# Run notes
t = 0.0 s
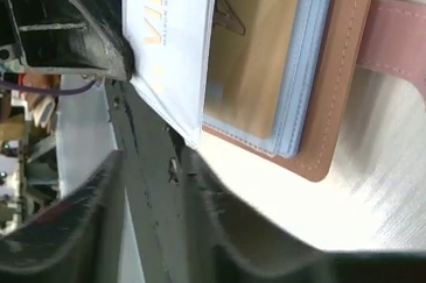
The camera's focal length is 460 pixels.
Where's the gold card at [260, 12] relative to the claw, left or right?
Right.

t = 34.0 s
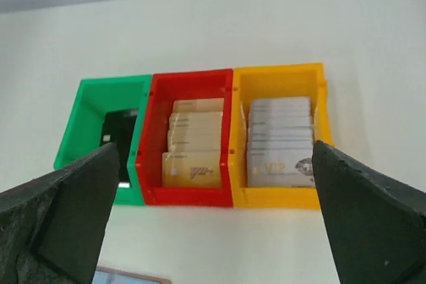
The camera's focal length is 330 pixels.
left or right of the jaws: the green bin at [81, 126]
Left.

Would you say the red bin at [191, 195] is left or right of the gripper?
Left.

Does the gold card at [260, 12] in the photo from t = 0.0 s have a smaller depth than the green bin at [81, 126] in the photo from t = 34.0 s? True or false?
True.

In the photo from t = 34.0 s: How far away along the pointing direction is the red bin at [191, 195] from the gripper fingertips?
103 mm.

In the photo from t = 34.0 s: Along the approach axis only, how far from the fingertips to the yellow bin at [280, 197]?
91 mm.

